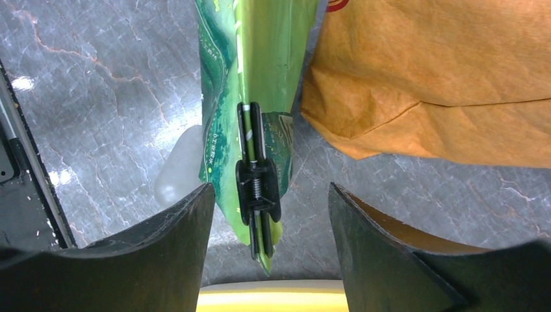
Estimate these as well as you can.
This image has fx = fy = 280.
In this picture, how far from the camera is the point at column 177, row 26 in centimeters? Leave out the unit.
37.2
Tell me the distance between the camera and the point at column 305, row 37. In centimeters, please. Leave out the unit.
23.8
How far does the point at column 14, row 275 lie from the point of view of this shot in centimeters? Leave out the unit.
3.9
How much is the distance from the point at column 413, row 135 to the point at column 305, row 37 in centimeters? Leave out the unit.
16.3
